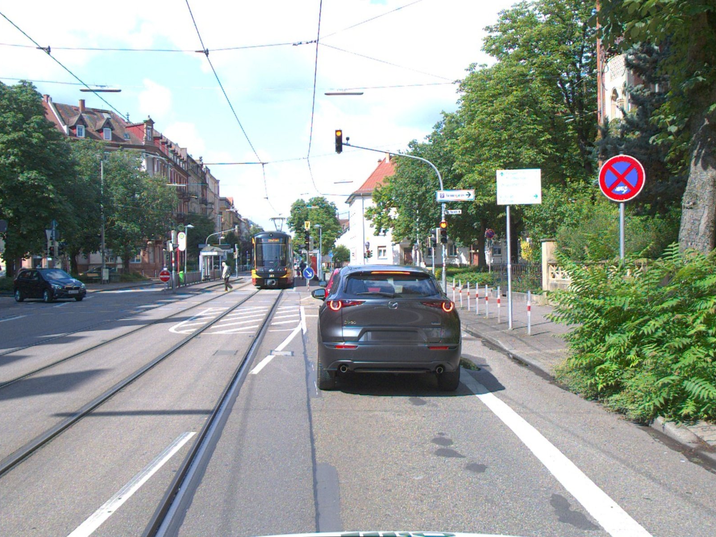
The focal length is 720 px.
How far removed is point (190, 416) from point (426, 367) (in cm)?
274

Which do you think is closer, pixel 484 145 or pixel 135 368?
pixel 135 368

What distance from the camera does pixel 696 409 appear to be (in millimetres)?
7062

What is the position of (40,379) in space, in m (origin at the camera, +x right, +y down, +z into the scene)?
(-4.38, 1.46, 9.99)

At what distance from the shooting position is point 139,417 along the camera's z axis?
733cm

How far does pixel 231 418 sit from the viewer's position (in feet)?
23.8

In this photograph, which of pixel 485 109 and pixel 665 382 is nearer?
pixel 665 382

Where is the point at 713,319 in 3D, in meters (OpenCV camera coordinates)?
(3.68, 0.50, 7.48)

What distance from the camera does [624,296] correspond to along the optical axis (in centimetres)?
851

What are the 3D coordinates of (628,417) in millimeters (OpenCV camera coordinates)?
(2859, 1496, 7625)

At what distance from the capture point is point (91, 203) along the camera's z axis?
55033mm

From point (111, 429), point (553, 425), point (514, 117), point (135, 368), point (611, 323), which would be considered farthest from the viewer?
point (514, 117)

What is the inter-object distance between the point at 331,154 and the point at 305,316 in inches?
463

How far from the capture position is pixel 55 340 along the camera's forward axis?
51.5 feet

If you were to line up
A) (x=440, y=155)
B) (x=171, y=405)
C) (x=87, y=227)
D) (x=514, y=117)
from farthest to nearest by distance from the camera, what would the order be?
(x=87, y=227)
(x=440, y=155)
(x=514, y=117)
(x=171, y=405)

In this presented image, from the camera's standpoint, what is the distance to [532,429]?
6.96 meters

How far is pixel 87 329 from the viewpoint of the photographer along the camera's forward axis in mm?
18342

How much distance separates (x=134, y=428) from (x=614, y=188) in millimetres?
6820

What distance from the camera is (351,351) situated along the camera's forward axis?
8.40 meters

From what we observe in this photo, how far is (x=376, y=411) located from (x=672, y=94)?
16.6ft

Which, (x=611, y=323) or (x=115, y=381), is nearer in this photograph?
(x=611, y=323)

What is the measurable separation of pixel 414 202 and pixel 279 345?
3503 cm

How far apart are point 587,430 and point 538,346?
23.5ft
